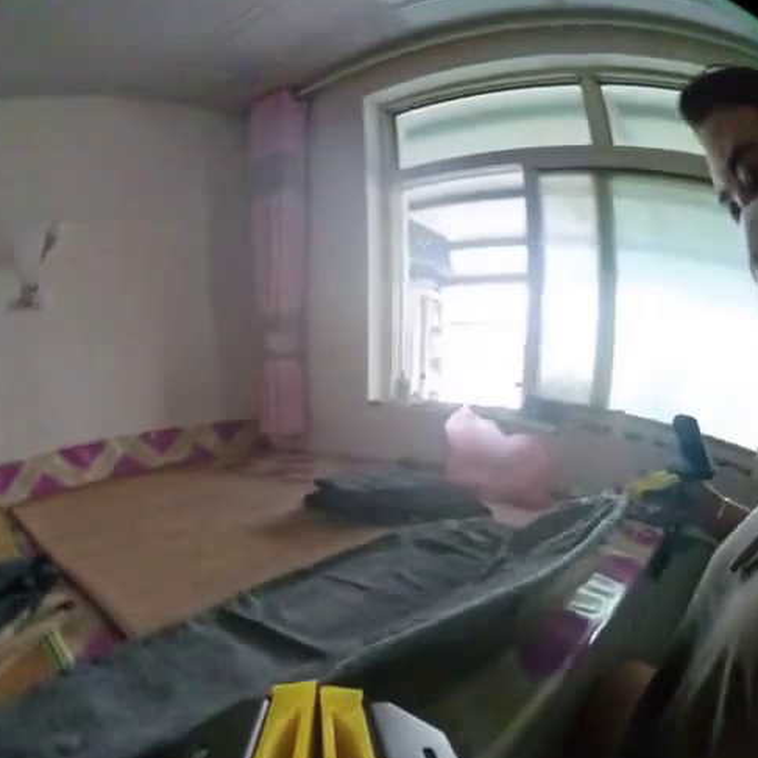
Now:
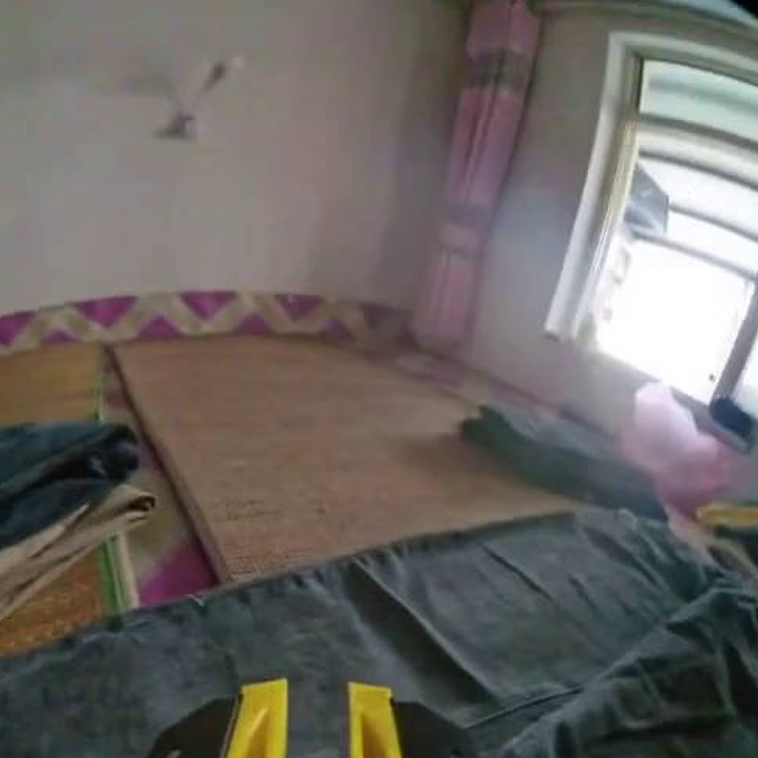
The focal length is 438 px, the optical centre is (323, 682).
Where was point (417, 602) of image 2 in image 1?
[273, 619]
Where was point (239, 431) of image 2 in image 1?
[128, 547]
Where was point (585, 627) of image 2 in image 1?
[403, 604]
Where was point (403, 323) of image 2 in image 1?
[253, 431]
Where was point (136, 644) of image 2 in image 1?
[79, 681]
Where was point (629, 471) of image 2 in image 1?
[446, 491]
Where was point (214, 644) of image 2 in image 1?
[132, 672]
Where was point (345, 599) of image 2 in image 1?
[219, 629]
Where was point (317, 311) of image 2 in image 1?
[178, 441]
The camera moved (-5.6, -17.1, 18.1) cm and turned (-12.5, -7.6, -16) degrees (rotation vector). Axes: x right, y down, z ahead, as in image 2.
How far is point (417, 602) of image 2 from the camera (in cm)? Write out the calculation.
Match in image 1: (273, 619)
Lens distortion: small
With the camera's turn undone = (273, 619) rotated by (12.5, 7.6, 16) degrees = (364, 514)
Disparity in y = 514 - 602 = -88 px
Pixels from centre = 514 - 682 = -168 px
Depth = (focal length × move down - pixels from centre × move ahead) / disparity = (438 × (-17.1) - (-168) × 18.1) / (-88) = (-7489.8 - (-3040.8)) / (-88) = -4449 / (-88) = 50.6 cm
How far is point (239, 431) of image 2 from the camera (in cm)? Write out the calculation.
Match in image 1: (128, 547)
Lens distortion: too large to triangulate
Estimated depth ≈ 84.9 cm
